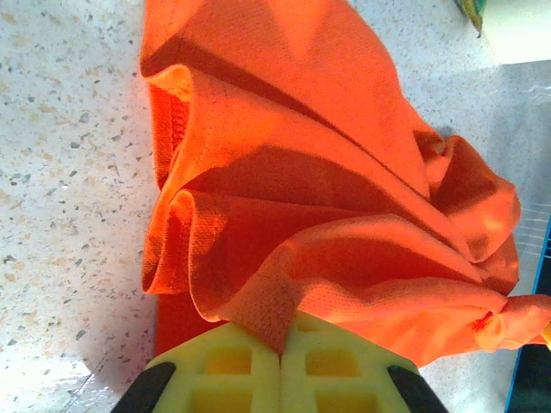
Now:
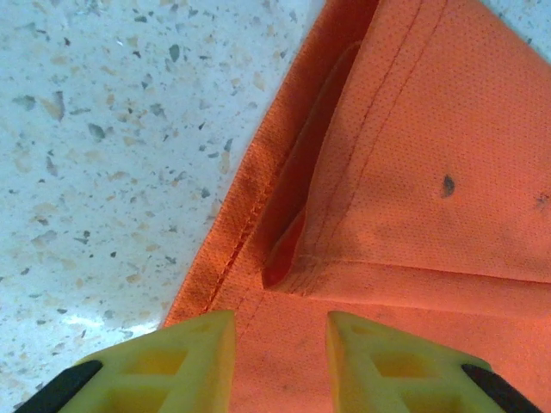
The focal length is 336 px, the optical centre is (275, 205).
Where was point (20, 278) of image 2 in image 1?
[148, 158]
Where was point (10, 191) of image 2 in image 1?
[143, 107]
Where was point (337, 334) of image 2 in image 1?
on the gripper
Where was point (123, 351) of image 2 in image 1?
on the gripper
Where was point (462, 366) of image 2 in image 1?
on the gripper
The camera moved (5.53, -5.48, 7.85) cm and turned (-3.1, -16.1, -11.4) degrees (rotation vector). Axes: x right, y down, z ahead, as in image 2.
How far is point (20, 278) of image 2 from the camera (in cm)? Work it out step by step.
Same point in image 1: (148, 158)
Lens distortion: small
Corrected for the turn = (148, 158) rotated by (3.1, 16.1, 11.4) degrees = (259, 129)
Parallax in x = 259 - 20 = 239 px
Pixels from centre = 259 - 275 = -16 px
Depth = (focal length * move right - pixels from centre * move ahead) / parallax = (336 * 5.53 - (-16) * 7.85) / 239 = (1858.08 - (-125.6)) / 239 = 1983.68 / 239 = 8.3 cm
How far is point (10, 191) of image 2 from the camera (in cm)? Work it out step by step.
Same point in image 1: (143, 107)
Lens distortion: small
Corrected for the turn = (143, 107) rotated by (3.1, 16.1, 11.4) degrees = (264, 79)
Parallax in x = 264 - 10 = 254 px
Pixels from centre = 264 - 275 = -11 px
Depth = (focal length * move right - pixels from centre * move ahead) / parallax = (336 * 5.53 - (-11) * 7.85) / 254 = (1858.08 - (-86.35)) / 254 = 1944.43 / 254 = 7.7 cm
